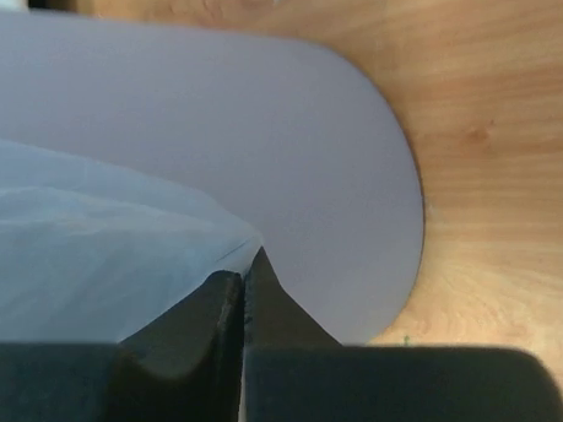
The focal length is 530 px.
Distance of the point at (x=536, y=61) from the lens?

21.2 cm

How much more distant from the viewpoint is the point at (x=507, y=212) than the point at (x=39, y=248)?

9.7 cm

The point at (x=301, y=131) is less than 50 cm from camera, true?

yes

